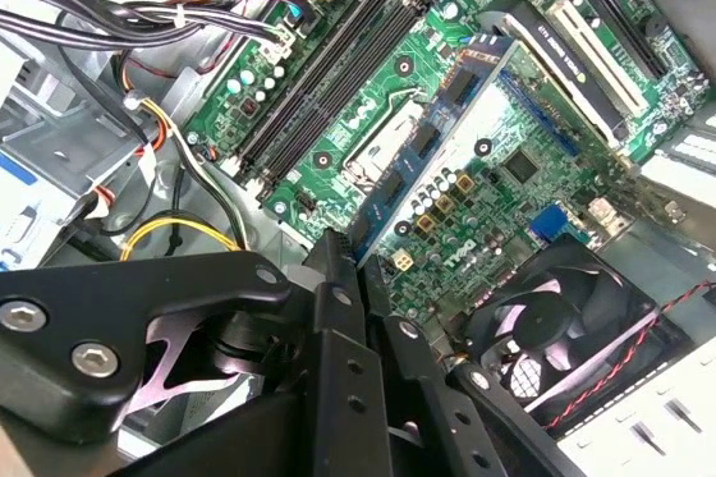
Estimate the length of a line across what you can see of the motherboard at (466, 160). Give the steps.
True size ≈ 28.8 cm
Edges: (215, 160), (645, 160)
Apparent size = 645 - 215 = 430 px
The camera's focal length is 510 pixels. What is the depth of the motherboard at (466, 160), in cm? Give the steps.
Distance = focal length * true size / apparent size = 510 * 28.8 / 430 = 34.2 cm
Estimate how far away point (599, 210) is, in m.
0.326
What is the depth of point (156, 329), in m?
0.092
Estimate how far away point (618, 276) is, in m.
0.258
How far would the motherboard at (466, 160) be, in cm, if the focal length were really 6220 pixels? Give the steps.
Distance = focal length * true size / apparent size = 6220 * 28.8 / 430 = 416.6 cm
